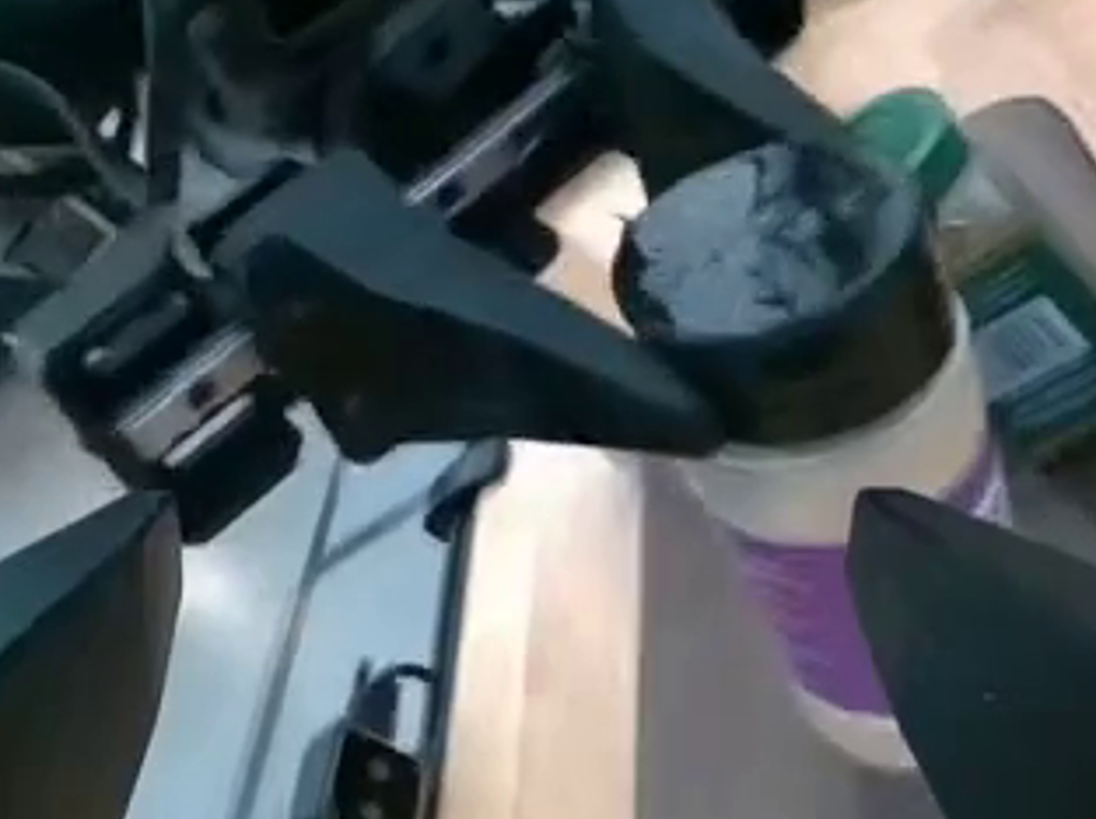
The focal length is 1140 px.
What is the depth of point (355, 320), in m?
0.194
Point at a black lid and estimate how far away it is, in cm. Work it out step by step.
Position in the image: (782, 295)
Edge pixels: (647, 342), (929, 247)
Size in pixels = √((929 - 647)² + (342 - 247)²) = 298 px
Physical size ≈ 3.8 cm
Distance = focal length · physical size / size in pixels = 1140 · 3.8 / 298 = 14.5 cm
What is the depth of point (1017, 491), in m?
0.327
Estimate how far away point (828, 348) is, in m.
0.148
